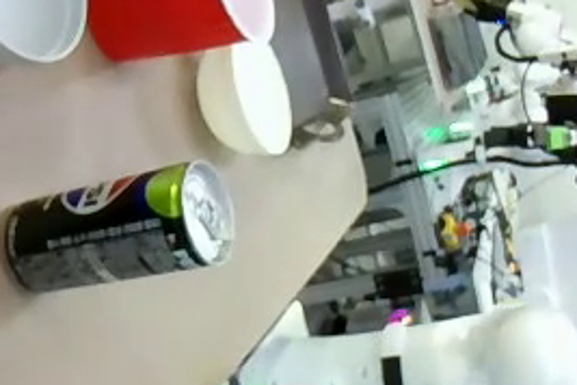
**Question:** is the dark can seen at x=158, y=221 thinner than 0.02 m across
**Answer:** no

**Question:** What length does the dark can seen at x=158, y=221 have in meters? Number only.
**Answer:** 0.125

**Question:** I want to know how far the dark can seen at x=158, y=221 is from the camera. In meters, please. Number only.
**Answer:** 0.376

